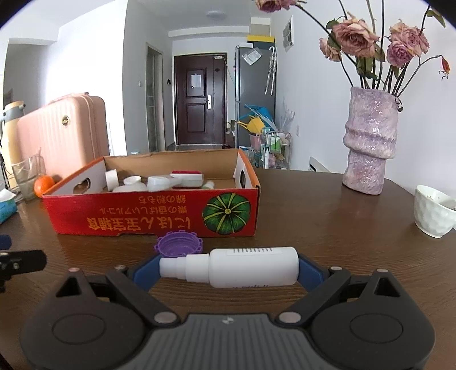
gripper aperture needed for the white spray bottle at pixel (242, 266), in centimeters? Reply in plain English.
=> For the white spray bottle at pixel (242, 266), the width is 2.5 cm.
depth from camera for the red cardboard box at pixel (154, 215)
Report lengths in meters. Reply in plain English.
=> Relative to the camera, the red cardboard box at pixel (154, 215) sits at a depth of 0.254 m.
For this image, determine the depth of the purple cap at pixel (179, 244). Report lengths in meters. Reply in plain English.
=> The range from the camera to the purple cap at pixel (179, 244) is 0.229 m.
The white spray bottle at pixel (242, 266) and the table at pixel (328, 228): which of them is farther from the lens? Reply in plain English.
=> Between the white spray bottle at pixel (242, 266) and the table at pixel (328, 228), the one lying at greater depth is the table.
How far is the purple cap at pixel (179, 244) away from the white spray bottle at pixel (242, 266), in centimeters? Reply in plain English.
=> The vector from the purple cap at pixel (179, 244) to the white spray bottle at pixel (242, 266) has a length of 12.4 cm.
